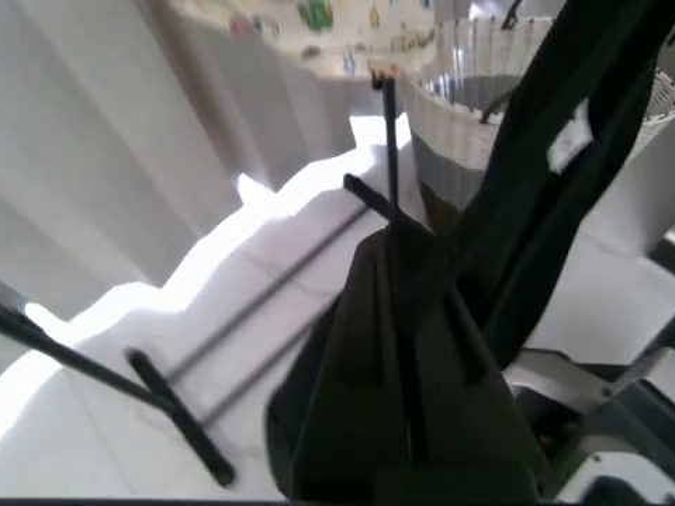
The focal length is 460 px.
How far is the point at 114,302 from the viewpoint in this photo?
116.8cm

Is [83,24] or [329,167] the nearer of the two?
[83,24]

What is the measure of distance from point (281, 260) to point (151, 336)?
365mm

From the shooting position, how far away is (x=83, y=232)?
3.422 ft

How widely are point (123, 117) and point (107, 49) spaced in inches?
5.26

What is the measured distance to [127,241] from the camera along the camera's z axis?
3.724 ft

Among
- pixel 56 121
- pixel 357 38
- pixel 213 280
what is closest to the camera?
pixel 357 38

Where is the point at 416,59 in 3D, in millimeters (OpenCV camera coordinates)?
(106, -257, 608)

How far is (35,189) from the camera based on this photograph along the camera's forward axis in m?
0.913

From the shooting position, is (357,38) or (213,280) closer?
(357,38)

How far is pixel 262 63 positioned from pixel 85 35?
392 millimetres

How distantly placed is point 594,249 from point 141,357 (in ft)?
3.693

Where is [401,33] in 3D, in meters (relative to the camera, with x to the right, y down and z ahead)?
(0.082, -0.281, 0.583)

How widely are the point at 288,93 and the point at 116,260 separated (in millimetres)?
603

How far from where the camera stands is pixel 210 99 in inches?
41.22

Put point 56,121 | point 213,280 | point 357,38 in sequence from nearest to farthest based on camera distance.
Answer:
point 357,38, point 56,121, point 213,280

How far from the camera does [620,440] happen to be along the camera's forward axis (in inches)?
18.37

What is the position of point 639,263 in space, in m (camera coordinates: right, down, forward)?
(0.737, 0.027, 1.089)

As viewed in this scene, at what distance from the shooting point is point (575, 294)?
3.492 feet

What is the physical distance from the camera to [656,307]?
1.028 m

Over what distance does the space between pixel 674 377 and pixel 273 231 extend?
954mm

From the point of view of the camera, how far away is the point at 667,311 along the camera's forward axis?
101.7 cm
